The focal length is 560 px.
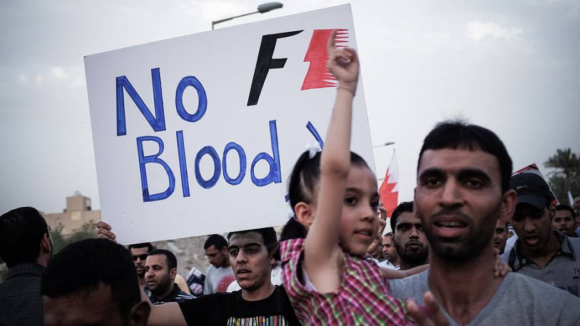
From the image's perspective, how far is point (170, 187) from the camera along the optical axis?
398cm

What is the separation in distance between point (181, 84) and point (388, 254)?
4.38 m

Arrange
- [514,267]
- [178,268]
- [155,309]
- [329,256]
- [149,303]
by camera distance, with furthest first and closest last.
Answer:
1. [178,268]
2. [514,267]
3. [155,309]
4. [149,303]
5. [329,256]

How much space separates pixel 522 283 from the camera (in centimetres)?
219

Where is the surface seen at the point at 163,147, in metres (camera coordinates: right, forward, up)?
(-0.92, 4.06, 0.12)

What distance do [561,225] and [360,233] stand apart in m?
6.95

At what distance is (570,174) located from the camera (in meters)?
44.2

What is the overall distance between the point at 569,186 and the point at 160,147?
45.1 m

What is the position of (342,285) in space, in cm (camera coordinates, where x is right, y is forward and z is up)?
(19, 203, -45)

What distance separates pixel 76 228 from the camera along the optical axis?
212 feet

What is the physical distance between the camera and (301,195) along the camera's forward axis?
7.77 feet

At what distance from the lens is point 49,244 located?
364 cm

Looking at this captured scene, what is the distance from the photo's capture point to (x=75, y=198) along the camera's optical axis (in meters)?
75.9

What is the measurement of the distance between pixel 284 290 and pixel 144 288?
6.77m

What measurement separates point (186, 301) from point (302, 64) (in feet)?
5.91

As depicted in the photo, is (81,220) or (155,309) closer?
(155,309)

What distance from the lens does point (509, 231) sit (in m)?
9.91

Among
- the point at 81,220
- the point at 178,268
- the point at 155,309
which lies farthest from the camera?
the point at 81,220

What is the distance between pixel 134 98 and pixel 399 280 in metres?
2.59

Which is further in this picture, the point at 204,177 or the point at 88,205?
the point at 88,205

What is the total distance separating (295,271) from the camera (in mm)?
2072

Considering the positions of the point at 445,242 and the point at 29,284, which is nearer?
the point at 445,242

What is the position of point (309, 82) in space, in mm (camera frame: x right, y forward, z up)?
(135, 3934, 572)
